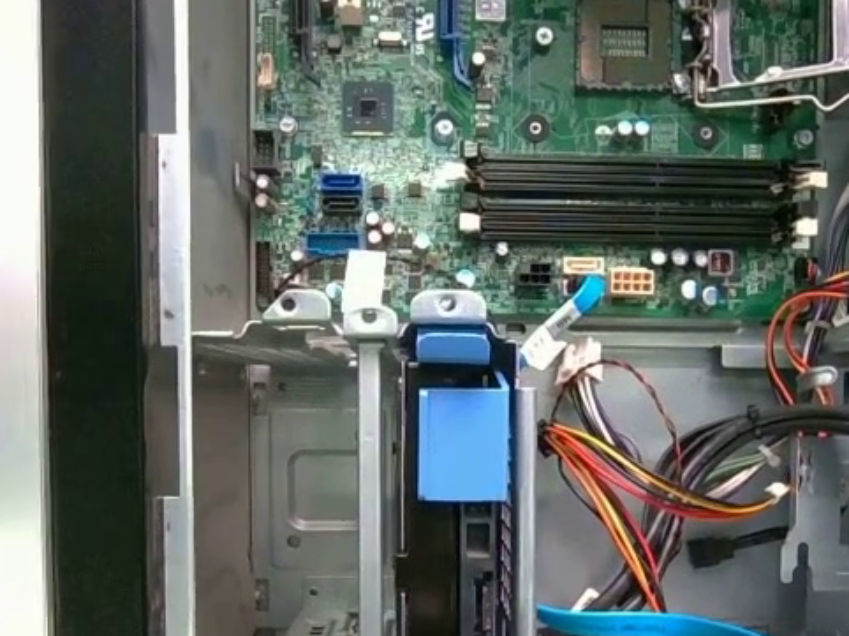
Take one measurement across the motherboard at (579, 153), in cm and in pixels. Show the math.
True size ≈ 24.4 cm
Edges: (254, 151), (816, 155)
Size in pixels = √((816 - 254)² + (155 - 151)²) = 562 px
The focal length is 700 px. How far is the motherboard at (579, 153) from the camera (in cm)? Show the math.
Depth = focal length · true size / size in pixels = 700 · 24.4 / 562 = 30.4 cm
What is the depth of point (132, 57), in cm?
13.8
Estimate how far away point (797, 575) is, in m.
0.327
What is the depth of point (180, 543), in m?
0.150
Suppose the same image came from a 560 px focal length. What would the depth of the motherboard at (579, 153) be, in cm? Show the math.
Depth = focal length · true size / size in pixels = 560 · 24.4 / 562 = 24.3 cm
